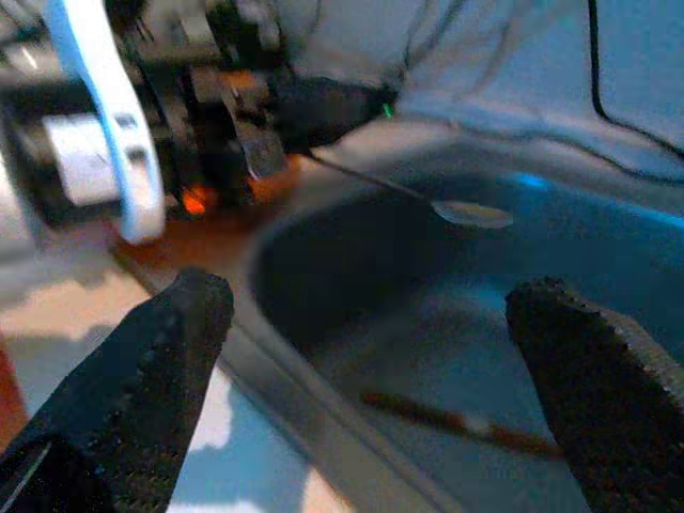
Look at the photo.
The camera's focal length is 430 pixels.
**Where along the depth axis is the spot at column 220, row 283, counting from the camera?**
3.8in

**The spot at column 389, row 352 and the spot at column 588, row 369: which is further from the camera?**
The spot at column 389, row 352

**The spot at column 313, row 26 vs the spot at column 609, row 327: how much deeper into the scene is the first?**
24.7in

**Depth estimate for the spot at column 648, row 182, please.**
16.3in

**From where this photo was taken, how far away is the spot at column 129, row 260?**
9.7in

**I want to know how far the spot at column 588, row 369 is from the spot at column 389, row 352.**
14.4in

